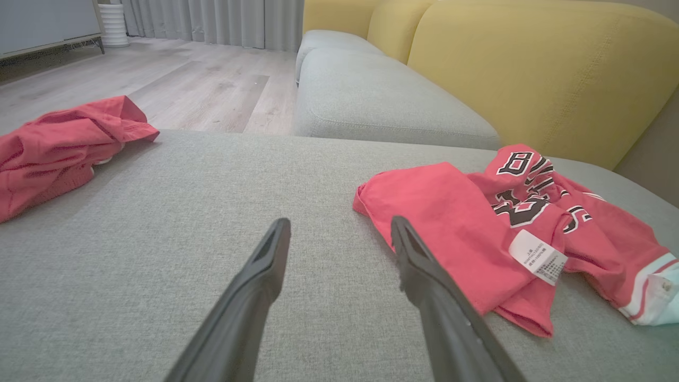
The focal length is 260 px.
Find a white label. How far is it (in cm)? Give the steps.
Position in the image: (543, 260)
Endpoints: (529, 270), (546, 243)
Span in the image = √((546 − 529)² + (270 − 243)²) = 32 px
Real span ≈ 2.5 cm
Distance from the camera = focal length × real span / span in the image = 260 × 2.5 / 32 = 20.3 cm
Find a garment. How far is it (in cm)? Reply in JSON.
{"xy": [71, 139], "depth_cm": 23.8}
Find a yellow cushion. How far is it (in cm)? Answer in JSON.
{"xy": [559, 67], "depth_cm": 61.0}
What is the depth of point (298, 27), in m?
3.23
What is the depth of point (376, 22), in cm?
222.7
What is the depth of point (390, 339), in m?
0.18
